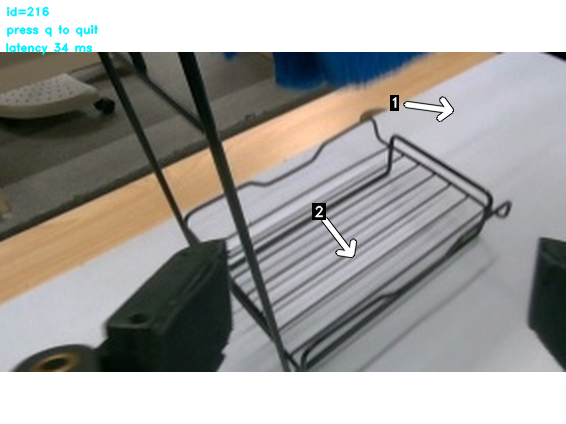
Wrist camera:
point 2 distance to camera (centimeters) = 33.9
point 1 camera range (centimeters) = 47.2
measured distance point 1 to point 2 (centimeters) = 24.1
